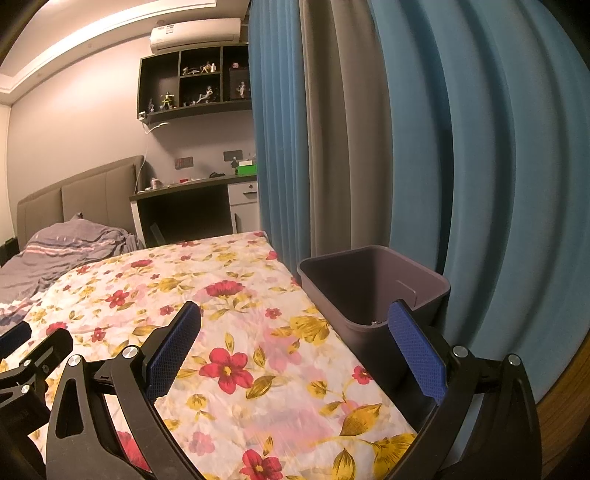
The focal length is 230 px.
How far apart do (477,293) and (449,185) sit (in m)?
0.20

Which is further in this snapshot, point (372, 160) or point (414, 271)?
point (372, 160)

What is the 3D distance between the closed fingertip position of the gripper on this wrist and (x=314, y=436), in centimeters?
16.4

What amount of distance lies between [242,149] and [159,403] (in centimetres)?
208.5

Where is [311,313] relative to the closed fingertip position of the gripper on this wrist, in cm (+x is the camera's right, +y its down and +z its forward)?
(2.9, 8.4, 23.8)

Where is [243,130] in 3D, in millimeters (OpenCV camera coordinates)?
(-460, -1026, 1906)

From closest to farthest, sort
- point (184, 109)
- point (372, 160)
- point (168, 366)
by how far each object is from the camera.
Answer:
point (168, 366) < point (372, 160) < point (184, 109)

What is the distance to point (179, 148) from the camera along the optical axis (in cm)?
176.1

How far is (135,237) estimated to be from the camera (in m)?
1.35

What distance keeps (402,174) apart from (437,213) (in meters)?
0.11

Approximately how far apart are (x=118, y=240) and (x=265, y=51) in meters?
1.52

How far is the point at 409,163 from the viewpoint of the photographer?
38.7 cm

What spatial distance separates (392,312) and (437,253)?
0.36 m

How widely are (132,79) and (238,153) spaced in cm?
138.5

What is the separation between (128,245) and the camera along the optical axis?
125.8 cm

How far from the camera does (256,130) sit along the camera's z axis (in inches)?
52.23

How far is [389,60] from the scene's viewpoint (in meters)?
0.33

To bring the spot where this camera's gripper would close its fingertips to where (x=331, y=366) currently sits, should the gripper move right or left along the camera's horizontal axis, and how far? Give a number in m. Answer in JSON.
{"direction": "right", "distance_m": 0.048}

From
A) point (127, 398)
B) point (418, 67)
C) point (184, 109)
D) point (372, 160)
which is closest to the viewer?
point (127, 398)

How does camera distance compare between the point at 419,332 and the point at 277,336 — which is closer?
the point at 419,332

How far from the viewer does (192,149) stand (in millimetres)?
1808

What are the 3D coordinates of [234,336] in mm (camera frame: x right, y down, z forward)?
(-90, 145, 320)

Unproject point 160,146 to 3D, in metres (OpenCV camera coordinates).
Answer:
(-1.202, -0.853, 1.680)

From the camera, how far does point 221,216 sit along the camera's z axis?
1606 millimetres

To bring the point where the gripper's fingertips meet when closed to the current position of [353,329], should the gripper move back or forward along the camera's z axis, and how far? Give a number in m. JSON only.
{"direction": "forward", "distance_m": 0.146}

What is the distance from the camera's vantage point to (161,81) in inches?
55.17

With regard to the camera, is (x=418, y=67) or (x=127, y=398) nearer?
(x=127, y=398)
